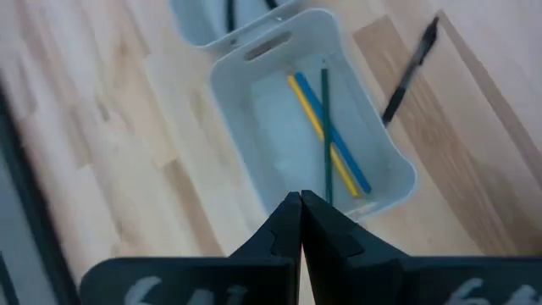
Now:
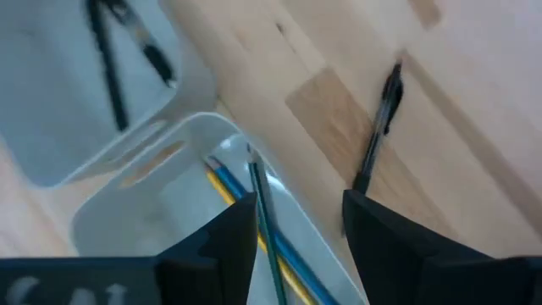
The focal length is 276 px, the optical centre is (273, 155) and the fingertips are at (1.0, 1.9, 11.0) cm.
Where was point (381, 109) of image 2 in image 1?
[420, 46]
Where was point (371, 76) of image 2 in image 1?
[416, 24]
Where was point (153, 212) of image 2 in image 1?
[243, 101]
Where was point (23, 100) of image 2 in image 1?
out of view
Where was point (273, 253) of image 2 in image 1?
[328, 143]
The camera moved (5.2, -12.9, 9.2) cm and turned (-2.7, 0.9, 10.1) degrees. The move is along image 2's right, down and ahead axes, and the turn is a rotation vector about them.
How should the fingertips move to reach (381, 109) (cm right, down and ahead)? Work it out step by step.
Match in image 1: (420, 46)
Lens distortion: small
Without the rotation = (420, 46) rotated by (2.7, -0.9, -10.1) degrees = (395, 7)
Disparity in y = 7 - 109 = -102 px
Pixels from centre = 7 - 155 = -148 px
Depth = (focal length * move down - pixels from centre * move ahead) / disparity = (276 * (-12.9) - (-148) * 9.2) / (-102) = (-3560.4 - (-1361.6)) / (-102) = -2198.8 / (-102) = 21.6 cm
Right of the camera = (x - centre x) * depth / focal length = (381 - 273) * 21.6 / 276 = 8.5 cm
Down from the camera = (y - centre y) * depth / focal length = (109 - 155) * 21.6 / 276 = -3.6 cm
Offset = (right, down, depth) - fingertips = (8.5, -3.6, 21.6) - (1.0, 1.9, 11.0) = (7.5, -5.5, 10.6) cm
Would the fingertips close on that exact spot? no
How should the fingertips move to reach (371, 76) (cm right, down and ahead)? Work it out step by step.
Match in image 1: (416, 24)
Lens distortion: small
Without the rotation = (416, 24) rotated by (2.7, -0.9, -10.1) degrees = (387, -15)
Disparity in y = -15 - 76 = -91 px
Pixels from centre = -15 - 155 = -170 px
Depth = (focal length * move down - pixels from centre * move ahead) / disparity = (276 * (-12.9) - (-170) * 9.2) / (-91) = (-3560.4 - (-1564)) / (-91) = -1996.4 / (-91) = 21.9 cm
Right of the camera = (x - centre x) * depth / focal length = (371 - 273) * 21.9 / 276 = 7.8 cm
Down from the camera = (y - centre y) * depth / focal length = (76 - 155) * 21.9 / 276 = -6.3 cm
Offset = (right, down, depth) - fingertips = (7.8, -6.3, 21.9) - (1.0, 1.9, 11.0) = (6.8, -8.2, 10.9) cm
Would the fingertips close on that exact spot? no
